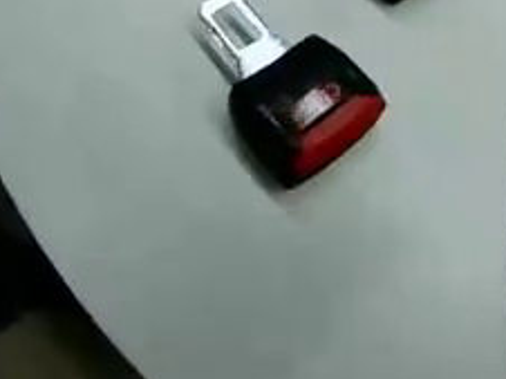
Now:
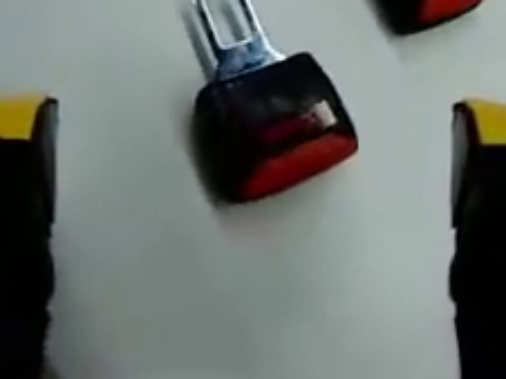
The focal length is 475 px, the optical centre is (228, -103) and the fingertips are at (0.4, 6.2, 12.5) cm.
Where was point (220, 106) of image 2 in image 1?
[252, 103]
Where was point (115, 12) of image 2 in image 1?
[130, 44]
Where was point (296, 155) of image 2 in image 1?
[334, 129]
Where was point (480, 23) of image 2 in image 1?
out of view
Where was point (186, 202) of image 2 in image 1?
[241, 196]
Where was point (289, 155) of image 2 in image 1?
[328, 130]
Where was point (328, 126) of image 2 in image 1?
[355, 95]
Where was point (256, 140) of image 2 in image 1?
[293, 124]
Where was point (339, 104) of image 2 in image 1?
[359, 72]
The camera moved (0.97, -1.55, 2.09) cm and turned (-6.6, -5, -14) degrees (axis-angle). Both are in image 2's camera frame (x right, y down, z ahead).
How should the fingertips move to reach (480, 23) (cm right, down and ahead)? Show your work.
Match in image 1: out of view, so can't triangulate
Depth by eye ≈ 21.4 cm
Right of the camera ≈ 12.9 cm
Down from the camera ≈ 6.5 cm
Offset = (right, down, depth) - fingertips = (12.9, 6.5, 21.4) - (0.4, 6.2, 12.5) = (12.5, 0.3, 8.9) cm
Between the fingers? no
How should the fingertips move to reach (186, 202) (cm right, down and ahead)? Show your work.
Match in image 1: (241, 196)
Lens distortion: noticeable, but triangulation still works here
With the camera's turn undone = (241, 196) rotated by (6.6, 5, 14) degrees = (218, 124)
Parallax in y = 124 - 202 = -78 px
Pixels from centre = 124 - (-103) = 227 px
Depth = (focal length * move down - pixels from centre * move ahead) / parallax = (475 * (-1.55) - 227 * 2.09) / (-78) = (-736.25 - 474.43) / (-78) = -1210.68 / (-78) = 15.5 cm
Right of the camera ≈ -1.6 cm
Down from the camera ≈ 11.7 cm
Offset = (right, down, depth) - fingertips = (-1.6, 11.7, 15.5) - (0.4, 6.2, 12.5) = (-2.0, 5.5, 3.0) cm
Between the fingers? no
